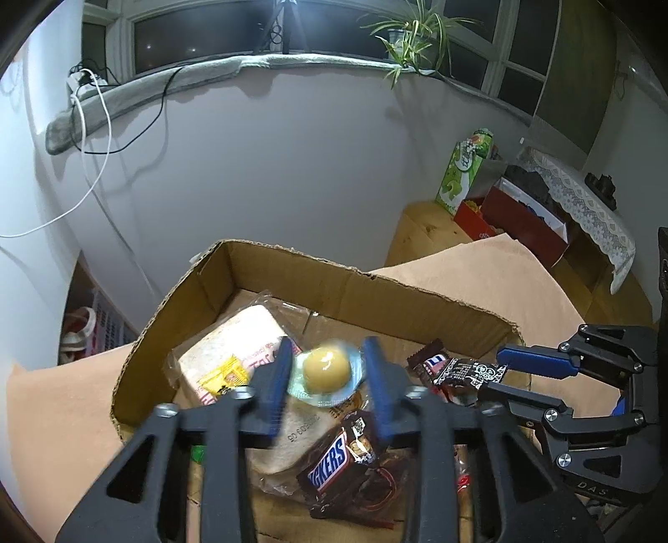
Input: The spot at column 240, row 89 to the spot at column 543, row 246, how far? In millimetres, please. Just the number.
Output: 890
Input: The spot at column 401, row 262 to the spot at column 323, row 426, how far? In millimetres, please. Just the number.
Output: 835
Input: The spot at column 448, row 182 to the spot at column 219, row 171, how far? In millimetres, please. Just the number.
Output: 713
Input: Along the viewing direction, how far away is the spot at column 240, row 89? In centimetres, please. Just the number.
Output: 36.6
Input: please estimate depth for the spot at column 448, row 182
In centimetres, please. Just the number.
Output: 77.3
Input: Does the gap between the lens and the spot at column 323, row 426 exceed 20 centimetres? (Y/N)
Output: N
